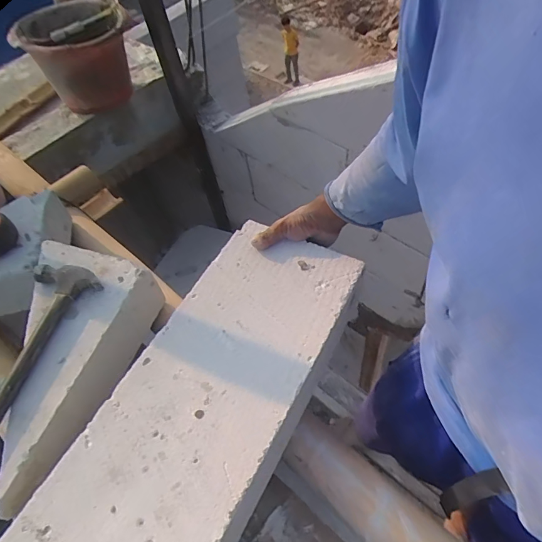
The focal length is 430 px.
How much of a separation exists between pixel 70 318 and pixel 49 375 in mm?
79

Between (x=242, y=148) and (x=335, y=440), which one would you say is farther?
(x=242, y=148)

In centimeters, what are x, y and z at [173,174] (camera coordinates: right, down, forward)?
(-33.0, -32.9, 144.8)

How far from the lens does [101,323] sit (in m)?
0.569

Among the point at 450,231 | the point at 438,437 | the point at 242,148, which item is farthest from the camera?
the point at 242,148

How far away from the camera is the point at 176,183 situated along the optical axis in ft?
4.885

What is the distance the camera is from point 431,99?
22.5 centimetres

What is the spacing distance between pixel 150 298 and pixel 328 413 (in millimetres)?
753

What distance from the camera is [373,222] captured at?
0.566 meters

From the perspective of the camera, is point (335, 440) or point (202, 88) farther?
point (202, 88)

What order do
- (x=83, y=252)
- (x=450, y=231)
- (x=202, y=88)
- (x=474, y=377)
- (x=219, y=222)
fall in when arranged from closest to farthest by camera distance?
(x=450, y=231), (x=474, y=377), (x=83, y=252), (x=202, y=88), (x=219, y=222)

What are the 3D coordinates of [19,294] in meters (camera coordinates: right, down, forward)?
(-0.394, 0.036, 0.672)

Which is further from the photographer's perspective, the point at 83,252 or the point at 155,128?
the point at 155,128

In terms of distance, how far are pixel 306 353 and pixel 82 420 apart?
391 mm

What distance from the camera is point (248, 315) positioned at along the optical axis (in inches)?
21.88

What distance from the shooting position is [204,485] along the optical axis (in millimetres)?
444

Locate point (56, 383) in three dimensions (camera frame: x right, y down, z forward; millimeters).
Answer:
(-264, 139, 530)

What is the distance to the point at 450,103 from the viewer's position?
0.689 feet

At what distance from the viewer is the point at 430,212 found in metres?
0.255

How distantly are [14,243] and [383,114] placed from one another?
2.185 ft

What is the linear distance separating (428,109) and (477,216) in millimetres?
68

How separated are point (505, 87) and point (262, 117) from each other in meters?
0.930

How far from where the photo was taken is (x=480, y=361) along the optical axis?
26.4cm
